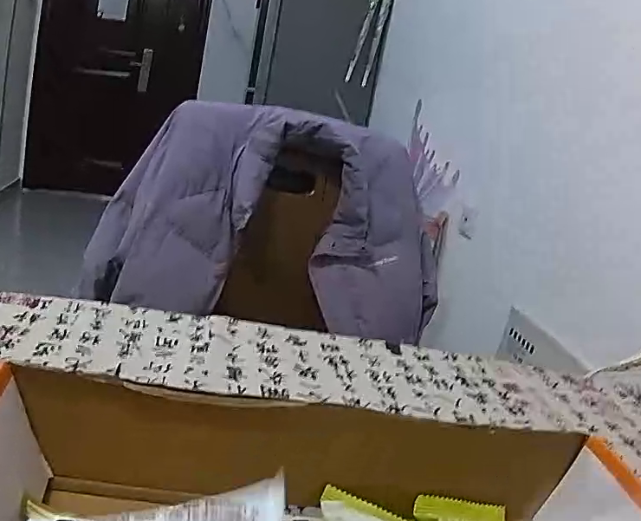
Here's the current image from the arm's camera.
(1) How far apart, point to point, are pixel [35, 90] and pixel [567, 185], in m? No need to be exact.
Solution: 3.9 m.
(2) How far apart, point to point, are pixel [423, 131] and pixel [481, 391], in m? No need to be exact.
Solution: 1.9 m.
(3) How far apart, point to point, are pixel [216, 247] and pixel [152, 40], in m? No need to be exact.
Solution: 3.7 m.
(4) How far away from the viewer does pixel [152, 40] sit, in m? No need to be exact.
Solution: 4.3 m.
